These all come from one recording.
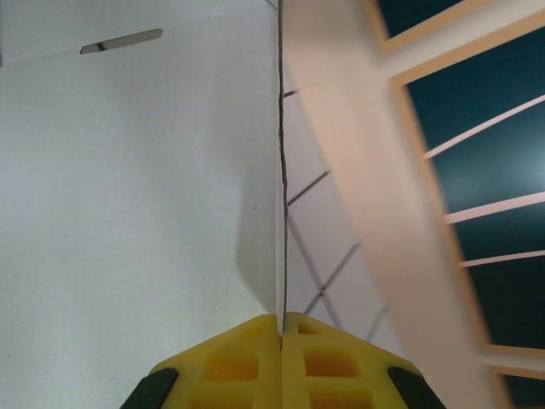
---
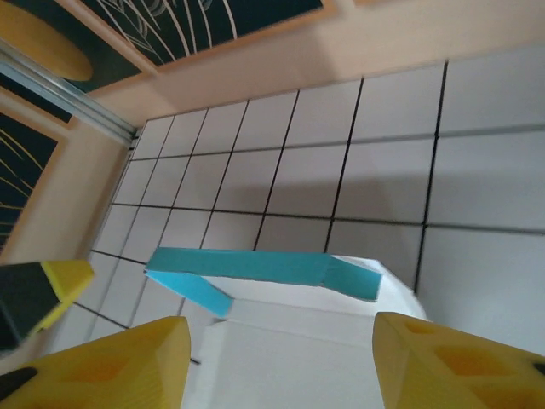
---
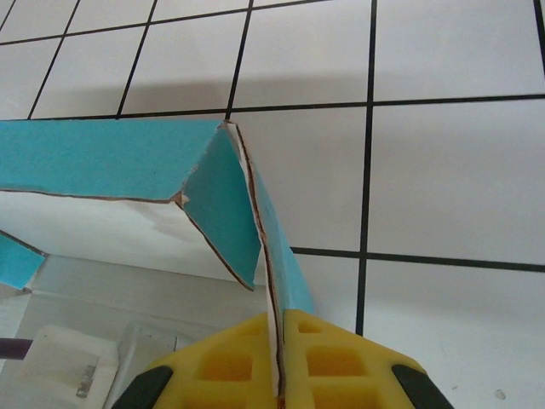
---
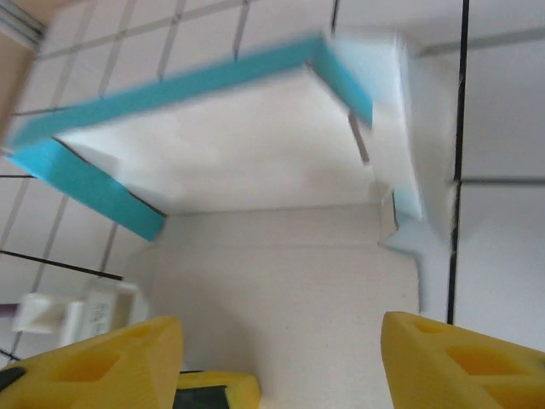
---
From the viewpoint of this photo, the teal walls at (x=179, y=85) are 15.2 centimetres away.
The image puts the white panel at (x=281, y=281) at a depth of 23.9 centimetres.
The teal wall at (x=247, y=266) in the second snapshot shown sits 25.8 centimetres from the camera.
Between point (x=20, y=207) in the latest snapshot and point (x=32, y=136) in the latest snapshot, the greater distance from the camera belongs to point (x=20, y=207) in the latest snapshot.
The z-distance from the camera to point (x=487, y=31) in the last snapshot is 22.6 centimetres.
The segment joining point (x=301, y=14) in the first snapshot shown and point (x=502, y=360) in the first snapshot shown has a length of 44.1 centimetres.
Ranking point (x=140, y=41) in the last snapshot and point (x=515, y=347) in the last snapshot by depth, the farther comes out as point (x=140, y=41) in the last snapshot.
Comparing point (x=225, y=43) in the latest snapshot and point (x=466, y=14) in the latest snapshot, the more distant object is point (x=225, y=43) in the latest snapshot.
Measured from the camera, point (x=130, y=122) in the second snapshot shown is 78.0 centimetres away.
